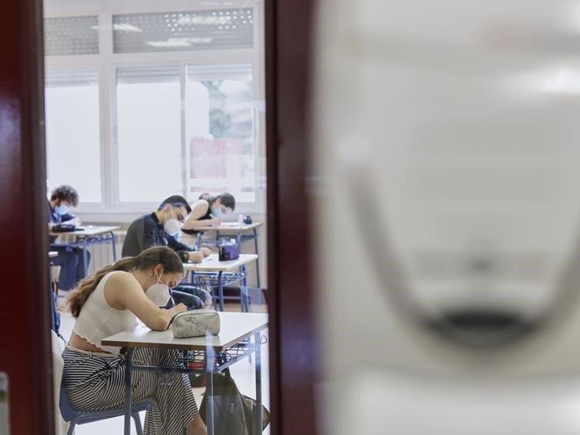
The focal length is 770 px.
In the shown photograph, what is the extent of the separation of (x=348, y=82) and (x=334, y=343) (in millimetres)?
129

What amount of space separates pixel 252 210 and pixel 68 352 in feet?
11.4

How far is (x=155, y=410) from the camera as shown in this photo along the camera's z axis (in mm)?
2894

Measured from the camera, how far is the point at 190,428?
9.40 ft

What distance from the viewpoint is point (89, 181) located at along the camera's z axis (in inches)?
266

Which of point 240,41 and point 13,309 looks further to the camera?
point 240,41

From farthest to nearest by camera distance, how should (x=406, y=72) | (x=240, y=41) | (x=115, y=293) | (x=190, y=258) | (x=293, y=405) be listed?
(x=240, y=41) > (x=190, y=258) > (x=115, y=293) > (x=293, y=405) > (x=406, y=72)

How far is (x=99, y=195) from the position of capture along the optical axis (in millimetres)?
6744

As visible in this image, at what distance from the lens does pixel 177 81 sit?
6.45m

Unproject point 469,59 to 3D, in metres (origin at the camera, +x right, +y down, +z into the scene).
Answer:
(0.08, -0.07, 0.33)

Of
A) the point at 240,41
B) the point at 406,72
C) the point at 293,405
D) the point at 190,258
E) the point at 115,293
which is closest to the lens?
the point at 406,72

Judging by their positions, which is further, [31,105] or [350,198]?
[31,105]

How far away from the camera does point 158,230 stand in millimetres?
3631

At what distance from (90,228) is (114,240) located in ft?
1.28

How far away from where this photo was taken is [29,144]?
877 millimetres

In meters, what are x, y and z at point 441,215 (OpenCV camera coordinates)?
(0.07, 0.00, 0.34)

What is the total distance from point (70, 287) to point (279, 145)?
187 inches

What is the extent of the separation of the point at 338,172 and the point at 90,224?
668 centimetres

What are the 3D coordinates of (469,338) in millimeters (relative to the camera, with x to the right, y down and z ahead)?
(81, 55, 345)

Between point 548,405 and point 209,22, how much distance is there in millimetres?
6187

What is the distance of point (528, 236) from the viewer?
34 centimetres

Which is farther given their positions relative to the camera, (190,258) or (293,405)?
(190,258)

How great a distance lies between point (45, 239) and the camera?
90 cm
